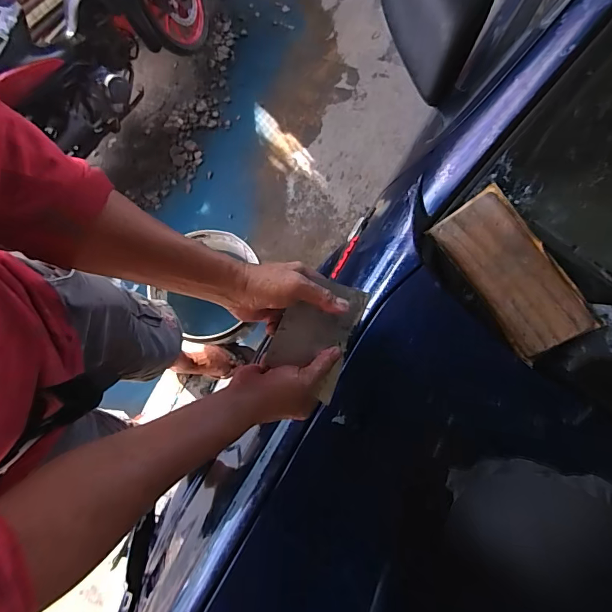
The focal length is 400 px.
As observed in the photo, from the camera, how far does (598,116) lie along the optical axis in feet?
1.677

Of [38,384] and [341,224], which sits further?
[341,224]

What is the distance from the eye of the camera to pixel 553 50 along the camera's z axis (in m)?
0.510

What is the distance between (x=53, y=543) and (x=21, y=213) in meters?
0.262

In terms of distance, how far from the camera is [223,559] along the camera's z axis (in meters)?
0.585

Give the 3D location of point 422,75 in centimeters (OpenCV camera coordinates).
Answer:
(18.7, -37.2, 63.2)

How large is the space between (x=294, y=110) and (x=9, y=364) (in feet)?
7.243

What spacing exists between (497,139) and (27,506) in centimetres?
66.1

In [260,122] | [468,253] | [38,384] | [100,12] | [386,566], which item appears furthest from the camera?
[260,122]

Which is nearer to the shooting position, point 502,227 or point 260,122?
point 502,227

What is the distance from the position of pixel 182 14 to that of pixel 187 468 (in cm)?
248.3

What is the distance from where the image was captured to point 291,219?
6.839 ft

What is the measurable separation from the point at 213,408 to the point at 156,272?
0.151 meters

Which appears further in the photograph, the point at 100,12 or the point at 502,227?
the point at 100,12

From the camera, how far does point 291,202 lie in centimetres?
207.3

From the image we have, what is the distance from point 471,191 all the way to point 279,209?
5.209 ft

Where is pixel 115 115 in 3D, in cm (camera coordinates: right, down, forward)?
(-87.8, -87.8, 179.1)

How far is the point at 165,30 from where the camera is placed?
2.114m

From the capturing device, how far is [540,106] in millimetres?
527

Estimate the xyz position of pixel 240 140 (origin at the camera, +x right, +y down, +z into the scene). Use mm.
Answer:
(-360, -905, 2150)

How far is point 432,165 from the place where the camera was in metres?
0.620

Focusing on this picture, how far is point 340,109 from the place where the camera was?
2.208 meters

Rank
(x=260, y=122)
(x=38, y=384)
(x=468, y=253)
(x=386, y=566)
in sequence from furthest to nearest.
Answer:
1. (x=260, y=122)
2. (x=468, y=253)
3. (x=386, y=566)
4. (x=38, y=384)
